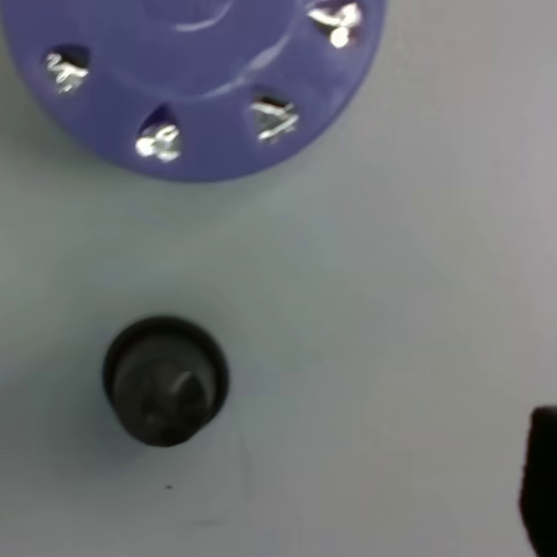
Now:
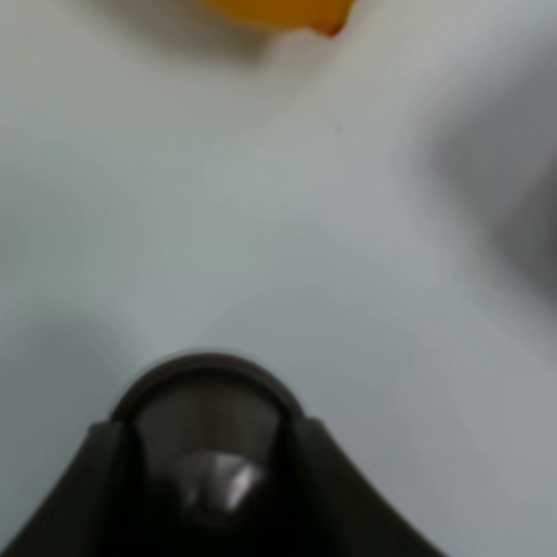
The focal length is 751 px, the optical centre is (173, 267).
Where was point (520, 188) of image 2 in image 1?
out of view
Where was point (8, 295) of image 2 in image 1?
out of view
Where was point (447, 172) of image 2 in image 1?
out of view
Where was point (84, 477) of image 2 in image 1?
on the gripper
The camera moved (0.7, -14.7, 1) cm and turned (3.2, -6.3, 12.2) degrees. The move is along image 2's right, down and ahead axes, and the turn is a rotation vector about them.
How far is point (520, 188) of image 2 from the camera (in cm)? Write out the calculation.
Match in image 1: out of view, so can't triangulate
Depth: about 17.0 cm
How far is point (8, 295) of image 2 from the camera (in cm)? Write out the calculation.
Match in image 1: out of view, so can't triangulate
Depth: about 18.7 cm
